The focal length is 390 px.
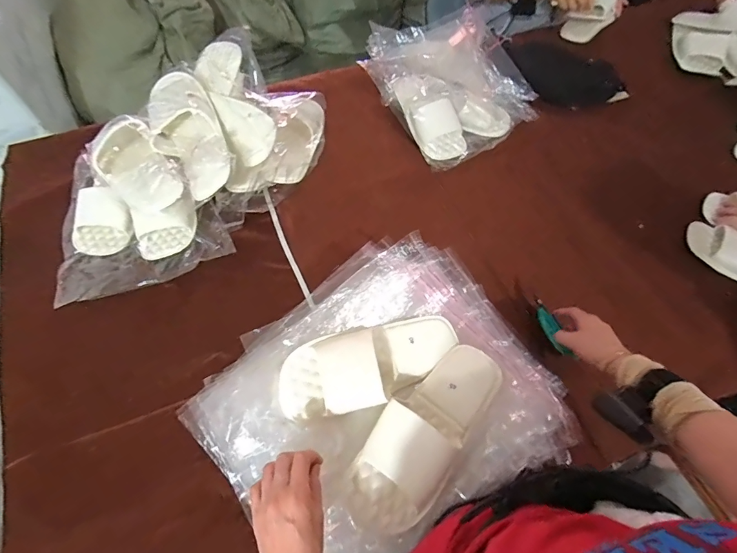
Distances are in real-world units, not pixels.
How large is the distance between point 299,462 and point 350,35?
1.72 metres

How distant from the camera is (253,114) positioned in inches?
26.52

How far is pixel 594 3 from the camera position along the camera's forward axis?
979 millimetres

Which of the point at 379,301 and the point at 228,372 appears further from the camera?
the point at 379,301

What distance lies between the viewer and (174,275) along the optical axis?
0.65 meters

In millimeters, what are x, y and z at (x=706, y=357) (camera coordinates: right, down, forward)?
(561, 135, 625)

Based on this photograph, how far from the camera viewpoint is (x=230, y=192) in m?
0.74

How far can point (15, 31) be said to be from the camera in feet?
3.75

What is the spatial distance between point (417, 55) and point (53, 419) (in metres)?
0.92

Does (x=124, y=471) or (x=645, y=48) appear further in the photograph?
(x=645, y=48)

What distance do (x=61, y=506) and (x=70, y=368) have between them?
0.18 m

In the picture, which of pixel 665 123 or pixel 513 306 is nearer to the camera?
pixel 513 306

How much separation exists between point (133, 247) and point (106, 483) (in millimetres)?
365

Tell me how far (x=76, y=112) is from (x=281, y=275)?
1239 millimetres

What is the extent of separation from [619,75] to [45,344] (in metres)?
1.31

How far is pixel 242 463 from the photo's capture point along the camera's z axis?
0.50 metres

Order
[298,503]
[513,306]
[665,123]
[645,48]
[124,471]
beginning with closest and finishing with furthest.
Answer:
[298,503] → [124,471] → [513,306] → [665,123] → [645,48]

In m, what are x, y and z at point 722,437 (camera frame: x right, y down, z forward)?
(0.350, 0.159, 0.373)

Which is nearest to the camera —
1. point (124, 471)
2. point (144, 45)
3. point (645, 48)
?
point (124, 471)

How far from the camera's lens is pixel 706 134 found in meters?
0.85

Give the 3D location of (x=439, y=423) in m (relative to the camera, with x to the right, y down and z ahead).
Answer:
(0.100, 0.204, 0.536)

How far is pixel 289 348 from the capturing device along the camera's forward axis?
56.2 cm

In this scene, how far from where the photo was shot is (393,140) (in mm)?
829
